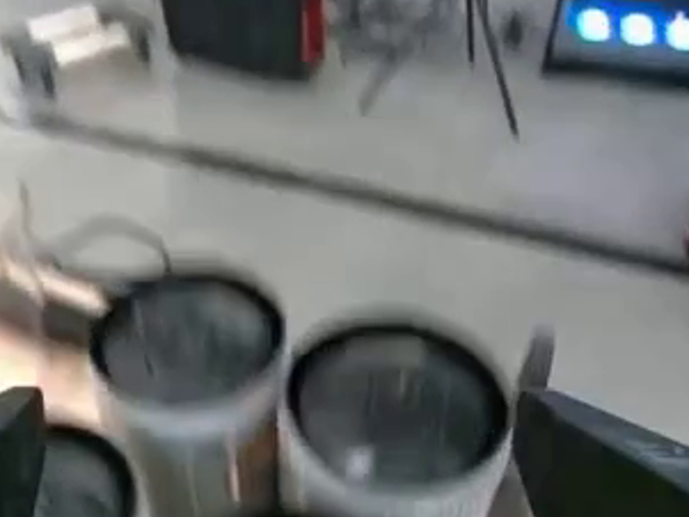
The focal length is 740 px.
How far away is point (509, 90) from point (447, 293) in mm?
964

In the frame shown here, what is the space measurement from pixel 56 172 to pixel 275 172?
0.636 meters

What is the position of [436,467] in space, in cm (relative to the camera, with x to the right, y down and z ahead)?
(2.0, 4.7, 17.2)

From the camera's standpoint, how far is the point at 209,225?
1.894 metres

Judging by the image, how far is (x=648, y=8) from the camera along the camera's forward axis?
2.393m

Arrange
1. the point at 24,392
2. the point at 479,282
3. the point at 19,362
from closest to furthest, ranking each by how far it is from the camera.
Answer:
the point at 24,392 → the point at 19,362 → the point at 479,282

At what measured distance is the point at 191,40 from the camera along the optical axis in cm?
253.4

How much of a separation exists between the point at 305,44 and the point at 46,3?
4.383 feet

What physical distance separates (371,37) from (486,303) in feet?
4.283

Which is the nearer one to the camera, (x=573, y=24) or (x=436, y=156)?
(x=436, y=156)

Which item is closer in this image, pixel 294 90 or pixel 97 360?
pixel 97 360

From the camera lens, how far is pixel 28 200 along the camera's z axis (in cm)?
194.7

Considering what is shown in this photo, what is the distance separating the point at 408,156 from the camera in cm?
215.0

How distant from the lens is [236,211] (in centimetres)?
194.0

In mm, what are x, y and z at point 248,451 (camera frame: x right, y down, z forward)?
(-24, 49, 184)

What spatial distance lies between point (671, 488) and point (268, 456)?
12.3cm

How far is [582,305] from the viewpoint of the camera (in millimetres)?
1708

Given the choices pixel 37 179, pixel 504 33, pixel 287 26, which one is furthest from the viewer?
pixel 504 33

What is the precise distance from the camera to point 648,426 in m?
1.462

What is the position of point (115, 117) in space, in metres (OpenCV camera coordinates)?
(-0.728, -0.450, 2.305)

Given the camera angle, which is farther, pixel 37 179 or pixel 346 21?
pixel 346 21

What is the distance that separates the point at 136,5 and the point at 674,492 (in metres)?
3.133

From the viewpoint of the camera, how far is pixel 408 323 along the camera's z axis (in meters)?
0.201
